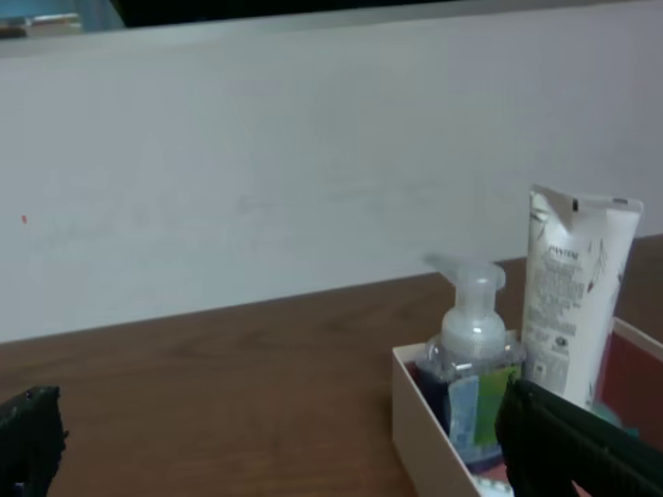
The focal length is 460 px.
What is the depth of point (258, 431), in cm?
41.9
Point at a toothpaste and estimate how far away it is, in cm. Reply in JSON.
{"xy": [582, 224], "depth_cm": 29.6}
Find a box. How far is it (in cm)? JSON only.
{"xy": [656, 389], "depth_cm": 33.7}
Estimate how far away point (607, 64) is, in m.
0.643
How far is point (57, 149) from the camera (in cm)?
56.4
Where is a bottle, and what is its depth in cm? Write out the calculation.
Pixel: (475, 354)
Edge pixels: (416, 359), (519, 369)
Size in pixels = sqrt((519 - 416)^2 + (369 - 359)^2) = 103 px
Actual size: about 7.1 cm
Distance = focal length * actual size / size in pixels = 460 * 7.1 / 103 = 31.7 cm
